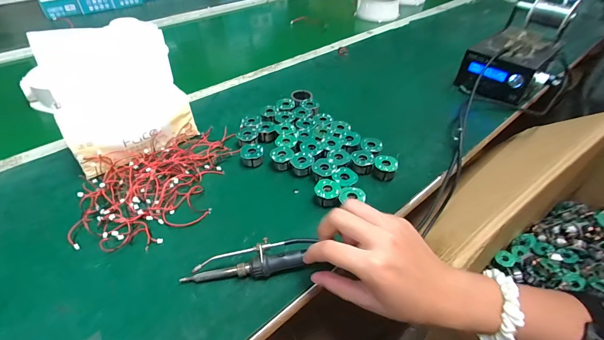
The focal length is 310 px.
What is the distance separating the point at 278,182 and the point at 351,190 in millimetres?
103

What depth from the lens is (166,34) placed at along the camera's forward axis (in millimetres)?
1140

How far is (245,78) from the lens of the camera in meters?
0.647

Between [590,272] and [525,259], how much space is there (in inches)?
3.44

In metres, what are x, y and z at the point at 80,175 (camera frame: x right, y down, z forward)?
(-0.297, 0.007, 0.411)

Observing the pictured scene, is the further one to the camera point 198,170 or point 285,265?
point 198,170

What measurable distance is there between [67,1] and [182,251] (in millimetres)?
960

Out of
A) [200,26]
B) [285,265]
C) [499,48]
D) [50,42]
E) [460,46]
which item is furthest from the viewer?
[200,26]

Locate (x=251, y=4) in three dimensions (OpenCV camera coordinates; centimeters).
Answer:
(-17.3, -56.7, 105.4)

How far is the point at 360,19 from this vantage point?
100.1 cm

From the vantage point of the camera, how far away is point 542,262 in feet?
1.766

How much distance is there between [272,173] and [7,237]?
0.314 meters

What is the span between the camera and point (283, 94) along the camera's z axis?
1.906ft

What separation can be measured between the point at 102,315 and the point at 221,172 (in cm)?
20.6

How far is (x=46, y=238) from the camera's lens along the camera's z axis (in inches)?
13.63

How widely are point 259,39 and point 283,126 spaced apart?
89.7cm

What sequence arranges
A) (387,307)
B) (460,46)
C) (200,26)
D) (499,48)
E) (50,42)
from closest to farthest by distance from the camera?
(387,307) < (50,42) < (499,48) < (460,46) < (200,26)

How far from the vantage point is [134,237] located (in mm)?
346

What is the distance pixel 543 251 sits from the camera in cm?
57.4

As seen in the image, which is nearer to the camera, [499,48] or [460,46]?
[499,48]

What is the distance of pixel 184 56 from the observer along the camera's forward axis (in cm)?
125.7

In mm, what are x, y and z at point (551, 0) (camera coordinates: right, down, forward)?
(1220, -831, 1503)

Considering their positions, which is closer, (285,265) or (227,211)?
(285,265)
